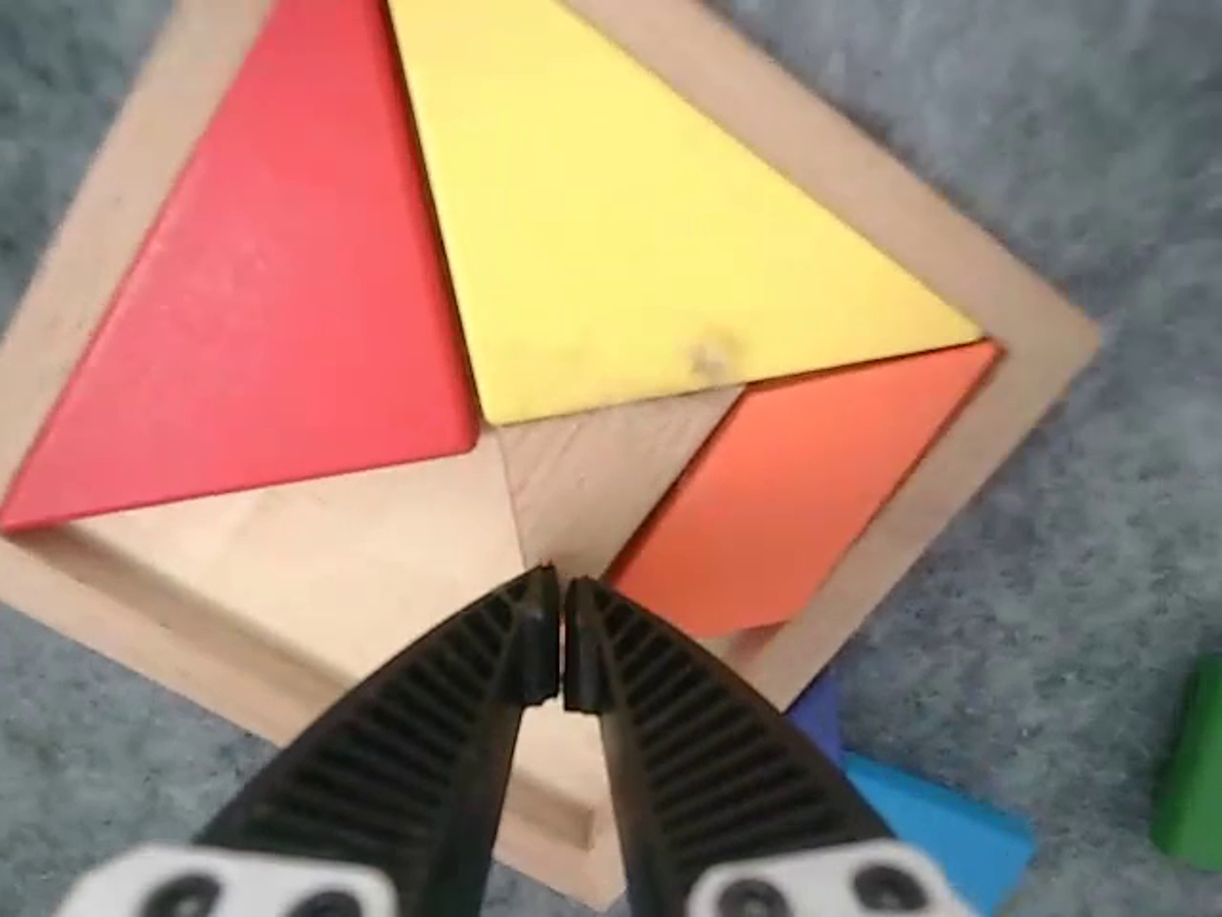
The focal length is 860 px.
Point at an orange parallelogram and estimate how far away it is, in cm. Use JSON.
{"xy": [802, 488], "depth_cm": 12.7}
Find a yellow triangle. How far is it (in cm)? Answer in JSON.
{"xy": [611, 230], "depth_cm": 11.5}
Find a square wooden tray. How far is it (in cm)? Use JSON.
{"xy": [1030, 392], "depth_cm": 12.4}
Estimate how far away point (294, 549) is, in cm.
13.3
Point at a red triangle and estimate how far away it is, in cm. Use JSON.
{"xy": [270, 325], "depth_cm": 11.7}
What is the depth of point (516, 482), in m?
0.13
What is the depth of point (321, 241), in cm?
11.4
